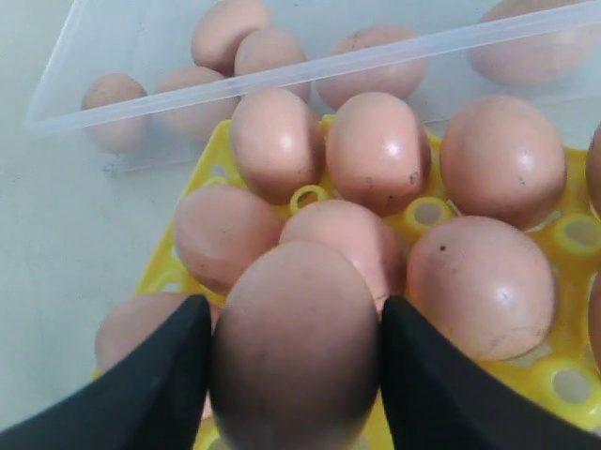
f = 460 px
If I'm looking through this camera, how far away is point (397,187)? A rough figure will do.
Approx. 18 cm.

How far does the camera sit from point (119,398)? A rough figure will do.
Approx. 7 cm.

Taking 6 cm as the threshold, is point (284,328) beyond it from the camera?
Yes.

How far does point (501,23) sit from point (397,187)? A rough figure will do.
Approx. 8 cm.

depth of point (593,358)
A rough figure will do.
Approx. 13 cm.

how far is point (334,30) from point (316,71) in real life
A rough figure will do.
Approx. 11 cm.

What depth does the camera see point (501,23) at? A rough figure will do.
Approx. 19 cm.

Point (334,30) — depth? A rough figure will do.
Approx. 31 cm.

